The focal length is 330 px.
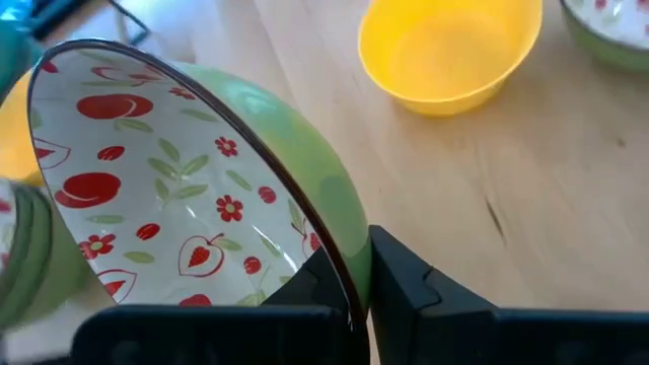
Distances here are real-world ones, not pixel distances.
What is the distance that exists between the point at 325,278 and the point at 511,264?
0.20 meters

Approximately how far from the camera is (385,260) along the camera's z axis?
0.256 ft

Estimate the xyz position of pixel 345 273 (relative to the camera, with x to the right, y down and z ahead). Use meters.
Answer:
(0.004, 0.018, 0.069)

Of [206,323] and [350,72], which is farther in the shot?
[350,72]

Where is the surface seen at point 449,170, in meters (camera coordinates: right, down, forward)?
(0.094, -0.011, 0.252)

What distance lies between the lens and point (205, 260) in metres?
0.15

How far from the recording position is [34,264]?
0.22 metres

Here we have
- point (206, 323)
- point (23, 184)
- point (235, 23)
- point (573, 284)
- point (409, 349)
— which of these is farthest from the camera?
point (235, 23)

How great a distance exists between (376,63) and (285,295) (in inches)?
9.60

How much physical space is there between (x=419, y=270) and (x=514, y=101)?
226mm

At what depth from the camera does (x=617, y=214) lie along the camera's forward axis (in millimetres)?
210

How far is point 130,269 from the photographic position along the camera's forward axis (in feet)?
0.47

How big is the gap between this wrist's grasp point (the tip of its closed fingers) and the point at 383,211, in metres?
0.16

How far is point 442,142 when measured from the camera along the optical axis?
0.26 meters

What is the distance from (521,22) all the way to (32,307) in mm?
394

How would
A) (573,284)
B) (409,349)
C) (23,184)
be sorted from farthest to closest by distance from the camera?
(23,184) → (573,284) → (409,349)

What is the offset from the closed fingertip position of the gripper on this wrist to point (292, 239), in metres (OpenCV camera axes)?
(-0.024, 0.003, 0.024)

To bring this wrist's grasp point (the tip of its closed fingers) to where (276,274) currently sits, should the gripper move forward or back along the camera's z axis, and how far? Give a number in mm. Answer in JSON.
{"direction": "forward", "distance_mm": 29}

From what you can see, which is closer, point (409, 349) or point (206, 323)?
point (206, 323)

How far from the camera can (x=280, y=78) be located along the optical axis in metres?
0.33

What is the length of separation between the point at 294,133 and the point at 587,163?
0.23 m

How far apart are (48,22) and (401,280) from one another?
2.226 ft

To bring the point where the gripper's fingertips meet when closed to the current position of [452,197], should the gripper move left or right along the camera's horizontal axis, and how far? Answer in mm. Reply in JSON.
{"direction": "right", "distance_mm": 85}

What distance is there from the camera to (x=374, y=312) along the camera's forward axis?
84 mm

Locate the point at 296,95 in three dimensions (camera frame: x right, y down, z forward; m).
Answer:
(-0.030, -0.087, 0.317)

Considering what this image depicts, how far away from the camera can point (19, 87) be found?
0.963ft

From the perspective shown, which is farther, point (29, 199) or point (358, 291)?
point (29, 199)
